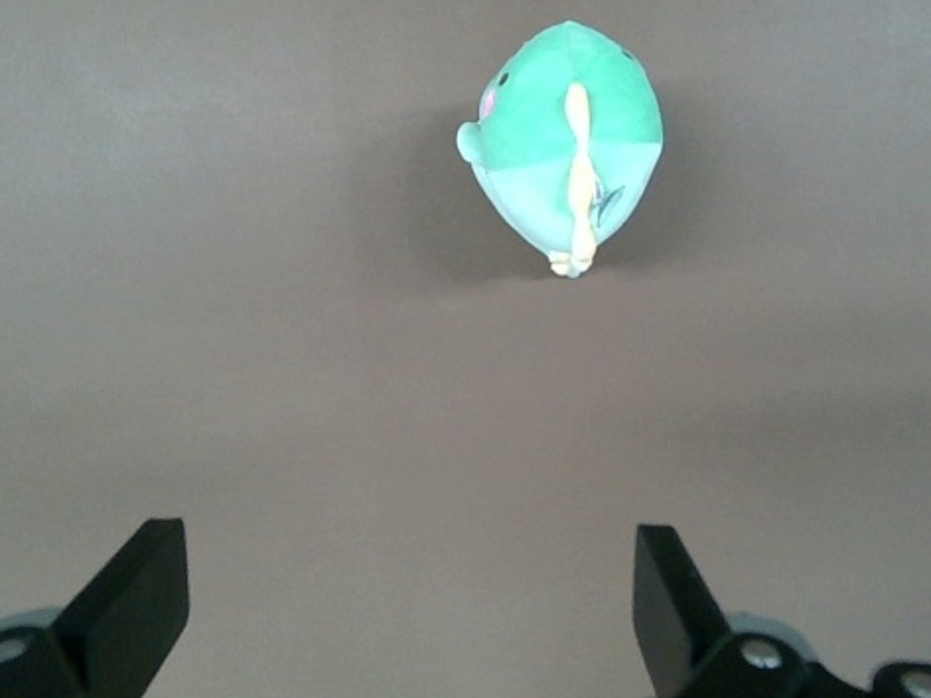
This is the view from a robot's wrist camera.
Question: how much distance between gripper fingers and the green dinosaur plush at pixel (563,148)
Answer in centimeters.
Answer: The green dinosaur plush at pixel (563,148) is 27.3 centimeters away.

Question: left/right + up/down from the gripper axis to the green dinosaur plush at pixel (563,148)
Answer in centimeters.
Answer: The sideways and vertical offset from the gripper's axis to the green dinosaur plush at pixel (563,148) is 6.3 centimeters right and 9.3 centimeters up.

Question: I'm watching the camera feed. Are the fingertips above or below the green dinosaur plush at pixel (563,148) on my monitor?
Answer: The fingertips appear below the green dinosaur plush at pixel (563,148) in the camera image.

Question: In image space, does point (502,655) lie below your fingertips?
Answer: Yes.

